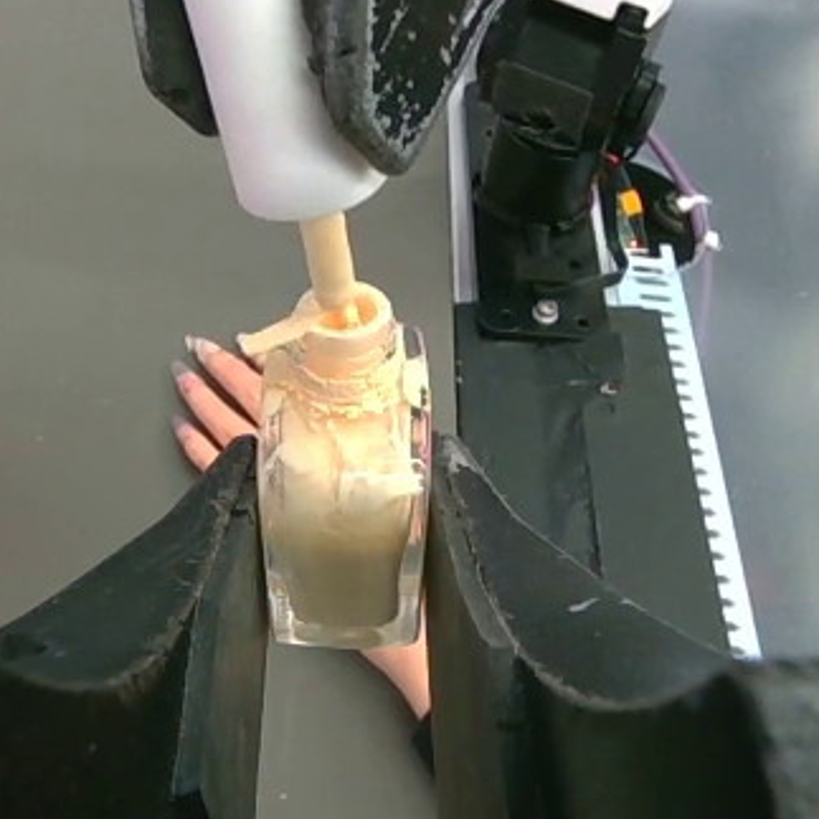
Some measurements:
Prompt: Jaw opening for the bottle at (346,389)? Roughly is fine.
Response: 2 centimeters

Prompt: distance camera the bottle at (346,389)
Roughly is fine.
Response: 11 centimeters

